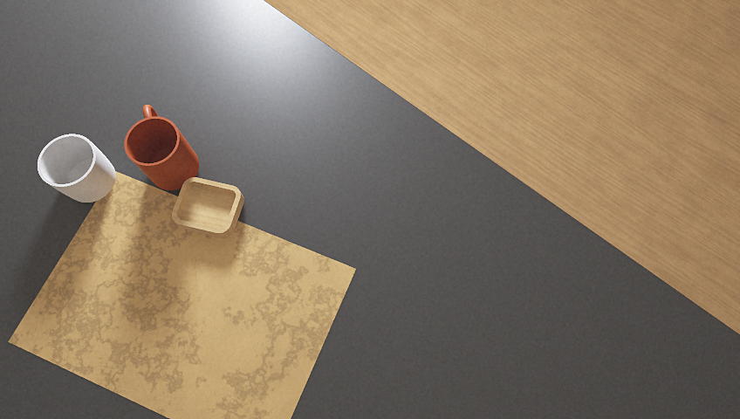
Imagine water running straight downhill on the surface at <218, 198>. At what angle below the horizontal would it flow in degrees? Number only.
0

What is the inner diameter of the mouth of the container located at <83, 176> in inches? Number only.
2.6

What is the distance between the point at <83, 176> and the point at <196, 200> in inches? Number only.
5.3

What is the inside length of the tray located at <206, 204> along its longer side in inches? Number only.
2.6

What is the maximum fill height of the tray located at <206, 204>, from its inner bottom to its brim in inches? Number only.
0.5

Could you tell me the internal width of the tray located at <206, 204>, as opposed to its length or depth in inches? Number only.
2.1

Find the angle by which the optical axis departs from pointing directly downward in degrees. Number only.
20

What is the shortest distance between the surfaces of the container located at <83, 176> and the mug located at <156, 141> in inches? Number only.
1.6

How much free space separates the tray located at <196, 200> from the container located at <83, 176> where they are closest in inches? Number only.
3.8

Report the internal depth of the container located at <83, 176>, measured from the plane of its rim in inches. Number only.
2.3

